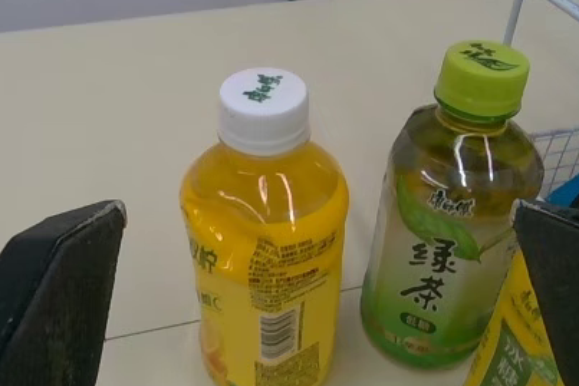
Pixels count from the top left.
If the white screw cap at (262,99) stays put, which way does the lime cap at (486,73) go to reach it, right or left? left
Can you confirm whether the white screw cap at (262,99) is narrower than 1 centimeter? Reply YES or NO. NO
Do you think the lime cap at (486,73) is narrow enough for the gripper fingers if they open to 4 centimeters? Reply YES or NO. YES
